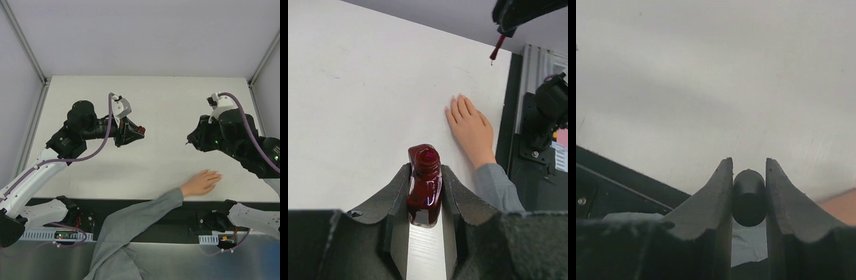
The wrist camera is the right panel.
Q1. Give the depth of the spot at <650, 9> relative to the camera. Measure in centimetres. Roughly is fine. Just the number.
A1. 58

Q2. Report the depth value at the spot at <712, 87>. Measure in centimetres. Roughly is fine. Just the number.
A2. 52

Q3. which one closer to camera, the spot at <774, 147> or the black brush cap located at <749, 195>?
A3. black brush cap located at <749, 195>

Q4. Tell me the distance from the viewpoint to the spot at <716, 152>. Measure in centimetres. Roughly is fine. Just the number.
A4. 51

Q5. The spot at <708, 230> or the spot at <671, 159>, farther from camera?
A5. spot at <671, 159>

Q6. Tell me if the spot at <736, 65> is nearer to the camera than 35cm.
A6. No

